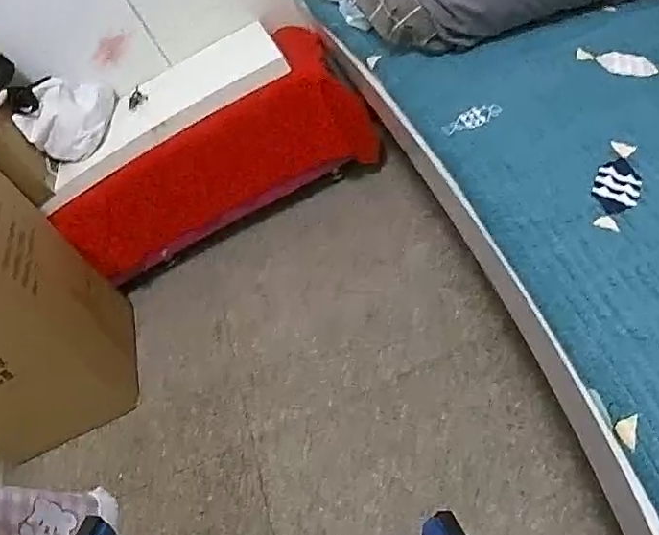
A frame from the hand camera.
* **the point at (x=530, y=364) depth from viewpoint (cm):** 105
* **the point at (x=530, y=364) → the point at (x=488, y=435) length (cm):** 16
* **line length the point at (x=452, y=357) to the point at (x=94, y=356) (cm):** 77
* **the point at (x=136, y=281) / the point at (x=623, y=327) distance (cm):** 137
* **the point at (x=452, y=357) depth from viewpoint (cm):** 112
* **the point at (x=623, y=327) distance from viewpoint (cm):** 57
